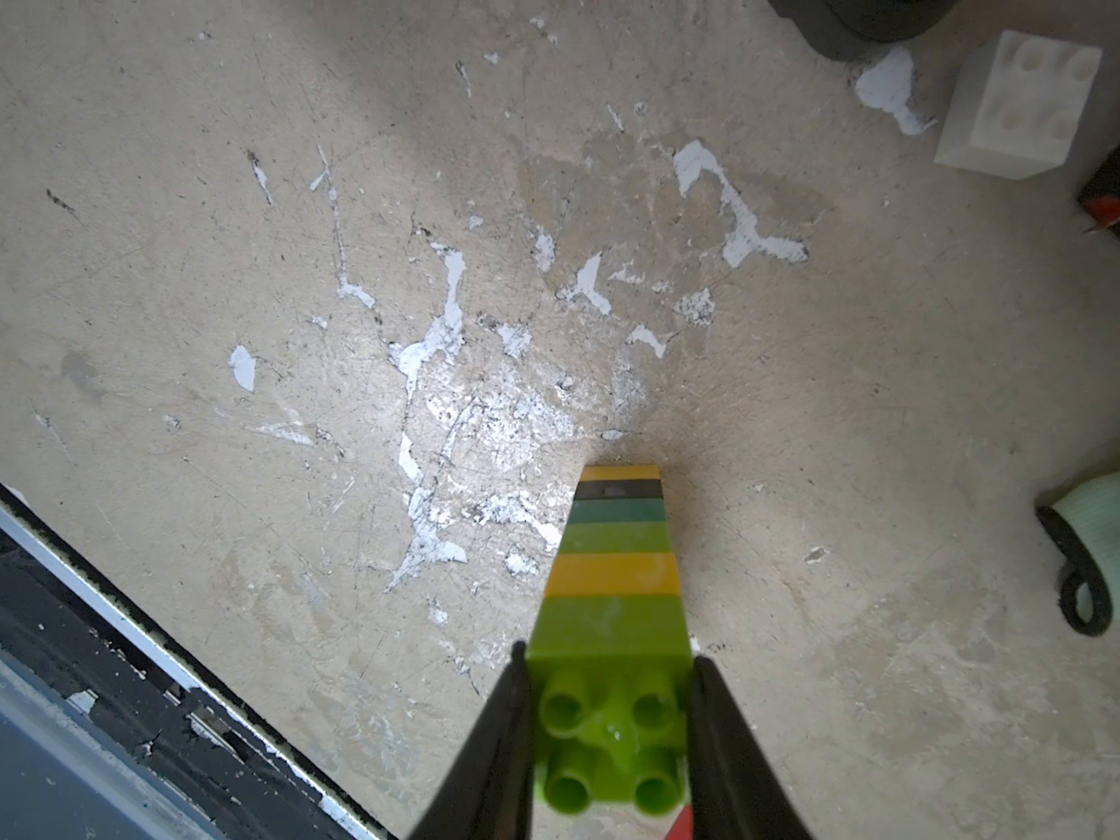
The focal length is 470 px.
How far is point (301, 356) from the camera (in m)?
0.20
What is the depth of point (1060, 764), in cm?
21.7
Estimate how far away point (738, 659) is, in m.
0.21
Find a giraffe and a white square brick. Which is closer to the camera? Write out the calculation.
Giraffe: pixel (619, 575), depth ~ 11.3 cm
White square brick: pixel (1011, 110), depth ~ 14.9 cm
Compare the depths: 11.3 < 14.9
Answer: giraffe
